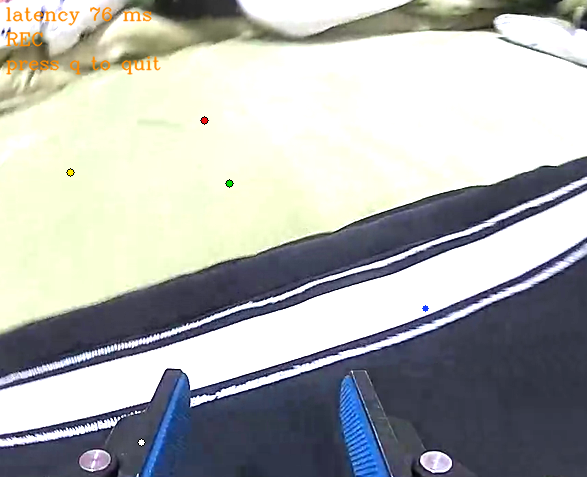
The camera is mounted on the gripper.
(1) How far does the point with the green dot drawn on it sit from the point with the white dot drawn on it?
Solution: around 266 mm
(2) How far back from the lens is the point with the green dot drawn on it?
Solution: around 330 mm
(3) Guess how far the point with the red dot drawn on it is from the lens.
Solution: around 415 mm
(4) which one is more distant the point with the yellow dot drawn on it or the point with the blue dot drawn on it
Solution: the point with the yellow dot drawn on it
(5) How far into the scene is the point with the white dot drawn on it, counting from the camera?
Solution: around 79 mm
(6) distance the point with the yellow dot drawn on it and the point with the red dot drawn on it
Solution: around 150 mm
